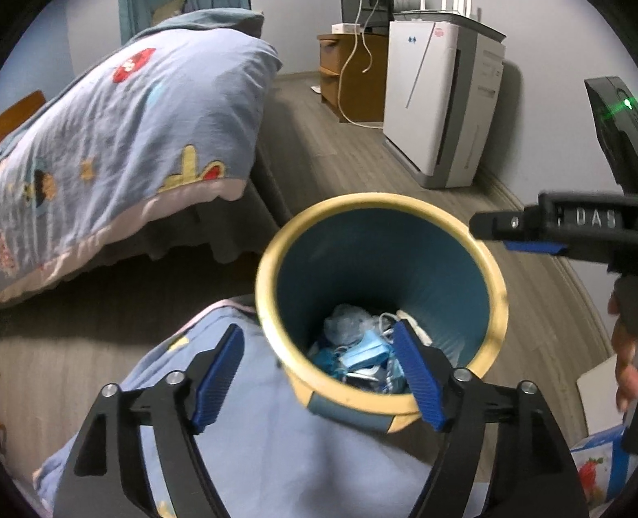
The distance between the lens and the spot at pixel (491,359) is 17.0 centimeters.
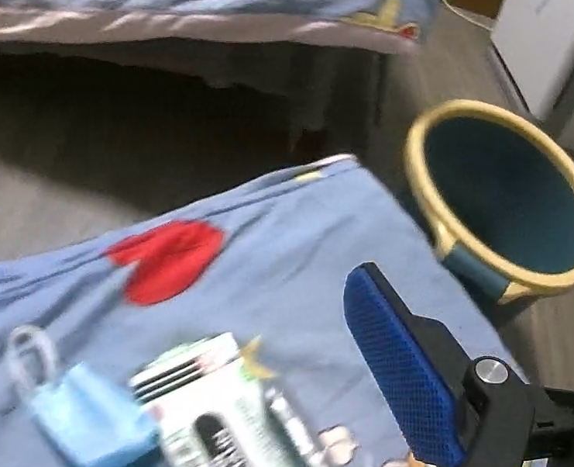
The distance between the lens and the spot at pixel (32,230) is 60.1 centimeters.
